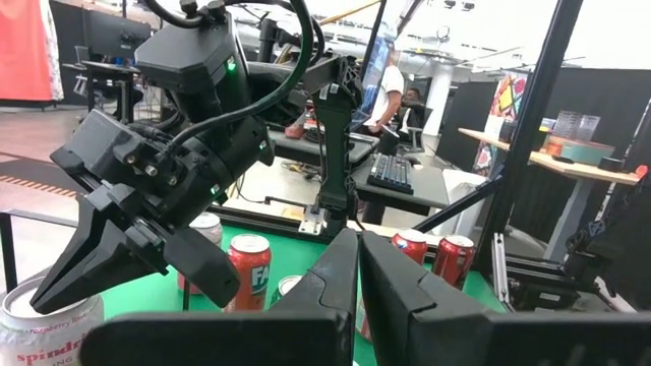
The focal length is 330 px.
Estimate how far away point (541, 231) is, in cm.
323.8
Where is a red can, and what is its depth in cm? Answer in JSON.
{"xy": [455, 254], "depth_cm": 60.1}
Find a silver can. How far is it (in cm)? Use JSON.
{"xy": [42, 339], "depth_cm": 24.0}
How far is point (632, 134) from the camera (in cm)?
245.5
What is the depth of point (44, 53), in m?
4.357
